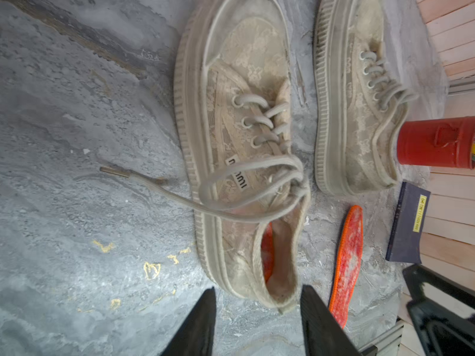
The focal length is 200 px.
<question>If this photo were rotated a quarter turn anticlockwise, which part would the red-orange insole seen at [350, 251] end up in, top or bottom?</question>
<answer>top</answer>
<question>Sorting the red-orange insole and the shoe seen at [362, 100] by pixel row counted from the top, largest first, which ends up first in the list: the shoe or the red-orange insole?</question>
<answer>the red-orange insole</answer>
<question>To spot the shoe near the beginning of an edge-to-edge sweep of the photo, should the sweep begin at the right or left edge?</question>
<answer>right</answer>
<question>Measuring in pixels up from the bottom edge of the photo, is the shoe at a greater height than the red-orange insole?</question>
<answer>yes</answer>
<question>If the image were rotated by two quarter turns, would the red-orange insole sit on the right or left?</question>
<answer>left</answer>
<question>From the camera's view, if the gripper moved a little rightward, would the space between it and the shoe get smaller or larger?</question>
<answer>smaller</answer>
